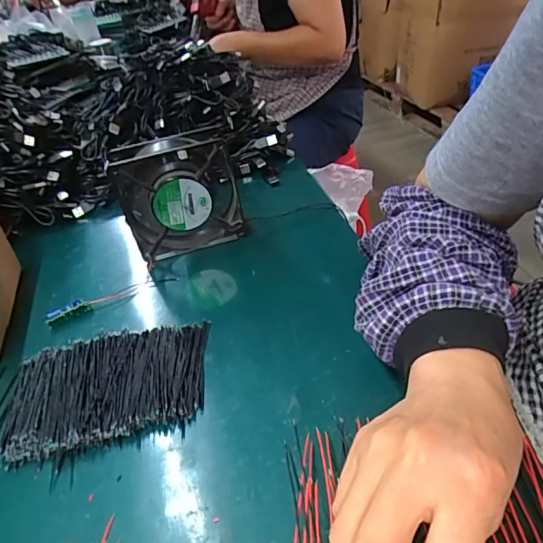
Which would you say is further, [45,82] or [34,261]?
[45,82]

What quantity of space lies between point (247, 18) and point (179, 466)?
1.070 m

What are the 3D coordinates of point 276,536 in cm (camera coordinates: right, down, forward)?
(0.3, 15.8, 26.7)

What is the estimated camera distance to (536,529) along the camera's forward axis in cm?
23.3

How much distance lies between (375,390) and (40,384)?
268mm

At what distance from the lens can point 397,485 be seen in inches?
7.69

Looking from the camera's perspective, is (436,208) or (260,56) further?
(260,56)

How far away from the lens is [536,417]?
33.7cm

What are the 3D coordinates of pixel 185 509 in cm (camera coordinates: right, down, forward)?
(-5.5, 15.3, 29.0)

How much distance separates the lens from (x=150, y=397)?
34.7 centimetres

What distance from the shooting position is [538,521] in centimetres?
23.5

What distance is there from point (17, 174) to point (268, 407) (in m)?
0.442

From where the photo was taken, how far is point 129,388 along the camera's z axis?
1.171 ft

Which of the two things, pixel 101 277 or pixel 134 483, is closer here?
pixel 134 483

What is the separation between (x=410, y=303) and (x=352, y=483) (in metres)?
0.132

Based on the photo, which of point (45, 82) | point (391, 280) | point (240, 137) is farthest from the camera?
point (45, 82)

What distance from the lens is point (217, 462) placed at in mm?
311

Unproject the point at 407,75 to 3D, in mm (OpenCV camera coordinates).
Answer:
(619, -892, 2048)

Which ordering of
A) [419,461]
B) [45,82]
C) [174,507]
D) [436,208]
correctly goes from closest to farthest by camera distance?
[419,461], [174,507], [436,208], [45,82]

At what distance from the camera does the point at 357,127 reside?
118.2 cm

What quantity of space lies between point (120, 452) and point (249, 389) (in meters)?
0.104

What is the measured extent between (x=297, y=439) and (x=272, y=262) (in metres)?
0.221

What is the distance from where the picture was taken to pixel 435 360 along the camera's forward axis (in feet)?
0.874
